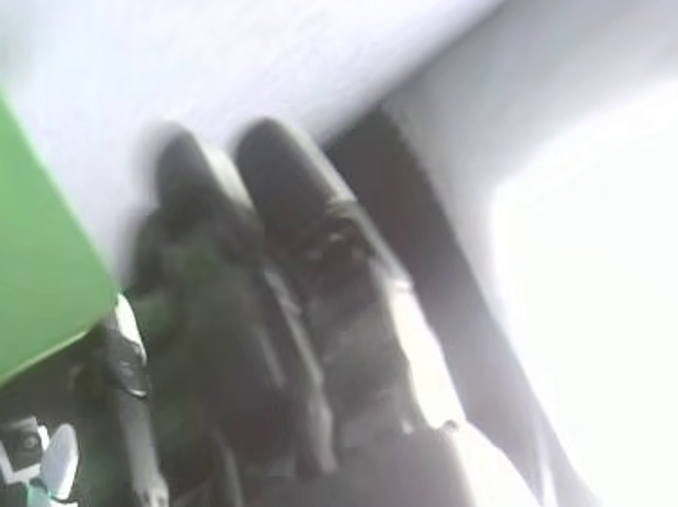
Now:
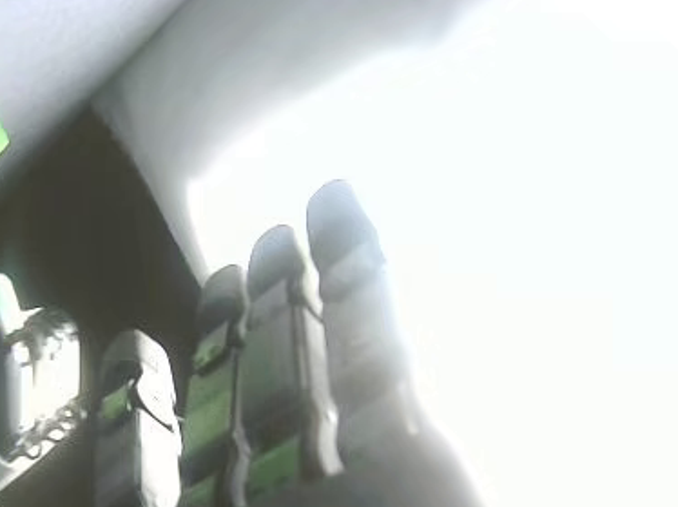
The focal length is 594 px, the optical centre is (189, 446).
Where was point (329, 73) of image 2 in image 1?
out of view
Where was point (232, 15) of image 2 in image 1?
out of view
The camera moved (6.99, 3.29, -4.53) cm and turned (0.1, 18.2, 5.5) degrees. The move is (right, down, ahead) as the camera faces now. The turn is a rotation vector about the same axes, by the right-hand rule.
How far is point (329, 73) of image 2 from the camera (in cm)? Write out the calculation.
Match in image 1: out of view, so can't triangulate
Depth by eye: about 44.3 cm
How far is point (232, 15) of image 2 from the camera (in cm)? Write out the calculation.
Match in image 1: out of view, so can't triangulate
Depth by eye: about 45.0 cm
